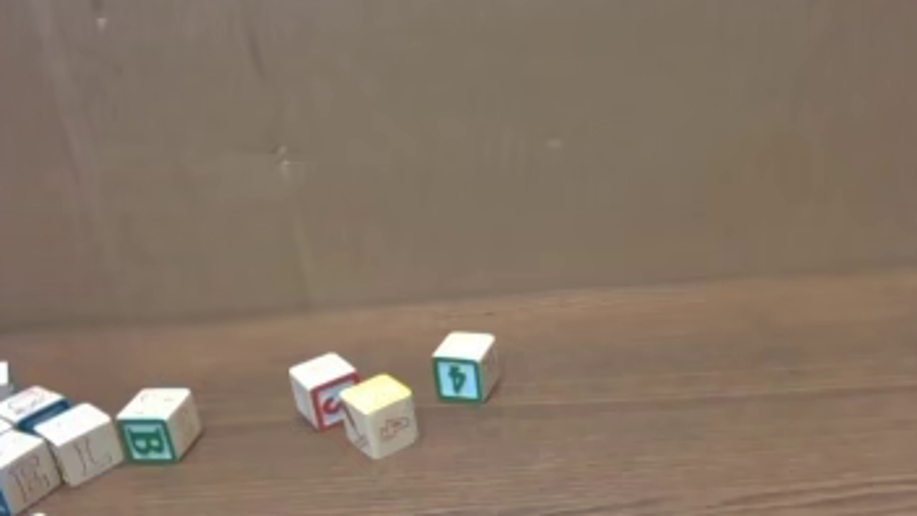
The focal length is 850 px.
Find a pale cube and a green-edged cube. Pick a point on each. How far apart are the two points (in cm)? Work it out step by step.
Pale cube: pixel (79, 433), depth ≈ 44.9 cm
Green-edged cube: pixel (467, 355), depth ≈ 49.0 cm
Offset across the image ≈ 20.8 cm
Depth offset = 49.0 - 44.9 = 4.1 cm
Straight-line distance = sqrt(offset across the image^2 + depth offset^2) = sqrt(20.8^2 + 4.1^2) = 21.2 cm
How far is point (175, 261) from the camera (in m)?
0.63
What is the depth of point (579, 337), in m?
0.57
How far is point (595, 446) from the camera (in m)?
0.45
